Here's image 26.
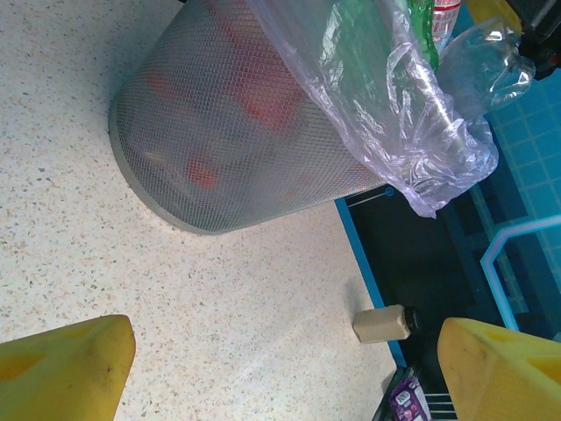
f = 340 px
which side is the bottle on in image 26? right
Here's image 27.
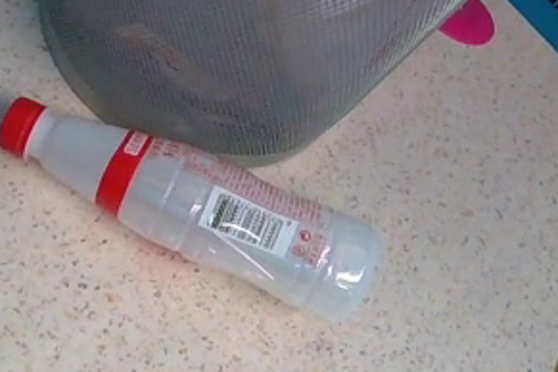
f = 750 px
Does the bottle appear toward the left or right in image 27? left
